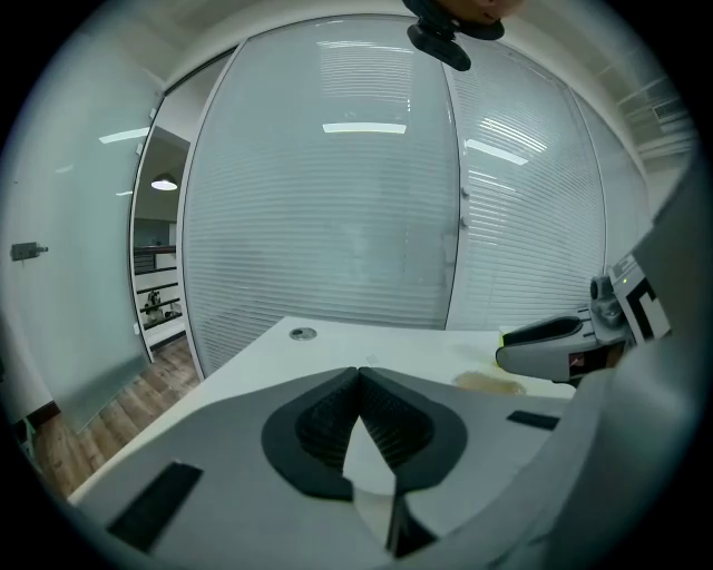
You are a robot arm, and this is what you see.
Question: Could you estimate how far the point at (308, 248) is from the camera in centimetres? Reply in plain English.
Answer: Looks like 50.9 cm.

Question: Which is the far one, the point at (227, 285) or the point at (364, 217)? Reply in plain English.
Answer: The point at (227, 285) is further.

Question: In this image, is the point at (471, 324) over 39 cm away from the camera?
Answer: Yes

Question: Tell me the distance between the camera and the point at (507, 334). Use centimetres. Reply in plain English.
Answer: Roughly 26.1 cm from the viewpoint.

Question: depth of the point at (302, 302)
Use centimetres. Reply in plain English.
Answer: Estimated at 53.6 cm.

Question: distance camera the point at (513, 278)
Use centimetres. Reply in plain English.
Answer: I'd say 48.2 cm.

